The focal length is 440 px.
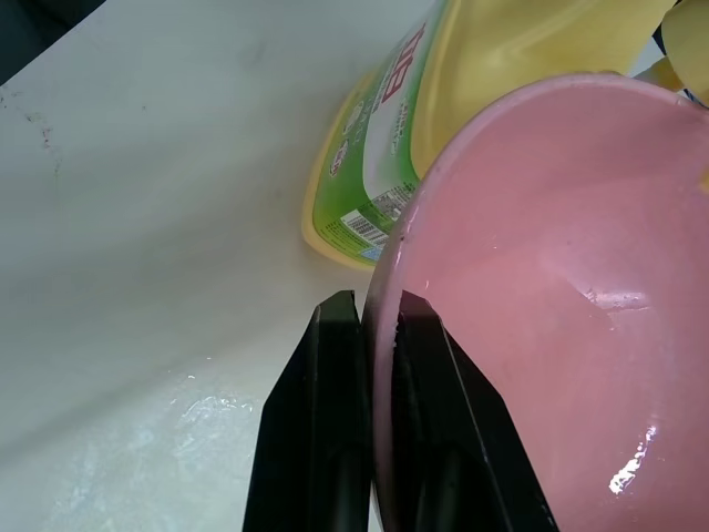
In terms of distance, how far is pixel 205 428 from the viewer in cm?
25.3

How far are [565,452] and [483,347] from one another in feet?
0.145

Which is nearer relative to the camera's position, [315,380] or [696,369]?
[315,380]

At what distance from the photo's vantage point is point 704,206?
0.421 ft

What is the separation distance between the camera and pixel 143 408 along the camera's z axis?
0.796 ft

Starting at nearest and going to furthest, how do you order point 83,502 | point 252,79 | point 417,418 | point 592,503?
point 417,418
point 592,503
point 83,502
point 252,79

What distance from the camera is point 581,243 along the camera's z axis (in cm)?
13.6

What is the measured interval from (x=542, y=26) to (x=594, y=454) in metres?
0.148

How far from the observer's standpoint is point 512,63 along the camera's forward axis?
0.155m

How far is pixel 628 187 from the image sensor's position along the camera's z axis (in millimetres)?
129

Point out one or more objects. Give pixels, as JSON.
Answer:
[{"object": "bottle", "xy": [442, 100]}]

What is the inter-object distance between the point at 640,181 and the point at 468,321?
2.60 inches

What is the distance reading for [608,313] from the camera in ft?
0.466

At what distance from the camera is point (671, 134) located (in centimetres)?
11.3

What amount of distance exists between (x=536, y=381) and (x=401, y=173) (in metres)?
0.091

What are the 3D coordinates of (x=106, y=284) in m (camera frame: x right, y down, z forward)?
(-0.137, 0.011, 0.245)

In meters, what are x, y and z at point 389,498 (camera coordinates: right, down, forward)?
(0.006, 0.035, 0.066)

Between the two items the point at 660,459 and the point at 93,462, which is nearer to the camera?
the point at 660,459
